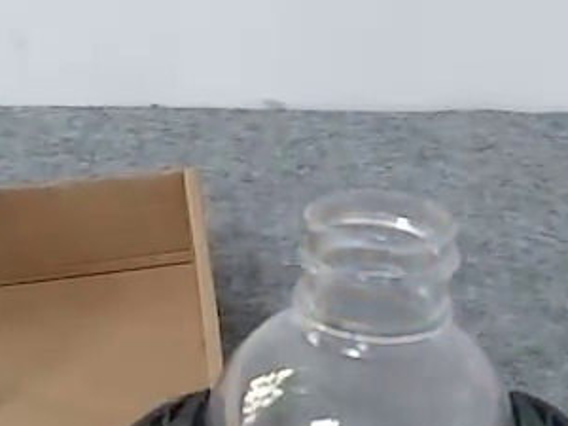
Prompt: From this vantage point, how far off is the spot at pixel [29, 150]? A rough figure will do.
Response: About 49 cm.

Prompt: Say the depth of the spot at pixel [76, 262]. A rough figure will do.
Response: About 38 cm.

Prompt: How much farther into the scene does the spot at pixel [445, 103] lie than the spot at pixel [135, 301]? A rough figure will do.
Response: About 12 cm.

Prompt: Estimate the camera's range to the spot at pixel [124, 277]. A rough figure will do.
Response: About 39 cm.

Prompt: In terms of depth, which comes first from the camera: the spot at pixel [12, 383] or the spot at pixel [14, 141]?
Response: The spot at pixel [12, 383].

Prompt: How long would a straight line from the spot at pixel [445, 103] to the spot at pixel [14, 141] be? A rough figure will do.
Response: About 24 cm.

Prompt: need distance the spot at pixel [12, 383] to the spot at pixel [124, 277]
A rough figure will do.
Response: About 7 cm.

